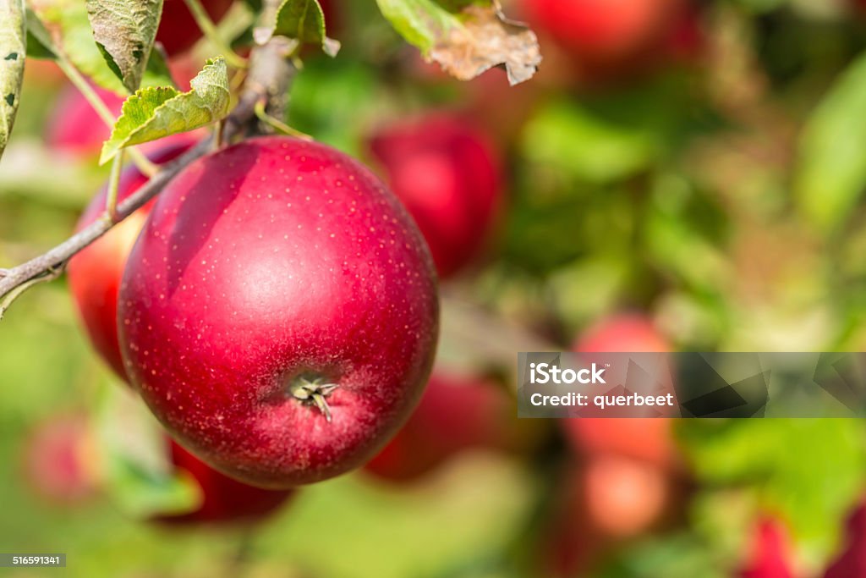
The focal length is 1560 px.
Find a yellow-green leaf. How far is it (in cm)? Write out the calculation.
Pixel: (171, 109)
Edges: (103, 144), (227, 81)
Apparent span = sqrt((227 - 103)**2 + (144 - 81)**2) = 139 px
Actual span ~ 2.7 cm
Depth = focal length * actual span / apparent span = 1560 * 2.7 / 139 = 30.3 cm
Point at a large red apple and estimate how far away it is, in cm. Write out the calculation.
Pixel: (279, 311)
Edges: (263, 137), (297, 482)
Apparent span = sqrt((297 - 263)**2 + (482 - 137)**2) = 347 px
Actual span ~ 7.2 cm
Depth = focal length * actual span / apparent span = 1560 * 7.2 / 347 = 32.4 cm
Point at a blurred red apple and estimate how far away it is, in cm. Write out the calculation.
Pixel: (112, 258)
Edges: (90, 341), (159, 142)
Apparent span = sqrt((159 - 90)**2 + (341 - 142)**2) = 211 px
Actual span ~ 5.5 cm
Depth = focal length * actual span / apparent span = 1560 * 5.5 / 211 = 40.7 cm
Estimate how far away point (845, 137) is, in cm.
52.6
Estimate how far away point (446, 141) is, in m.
0.581
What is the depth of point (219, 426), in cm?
32.1
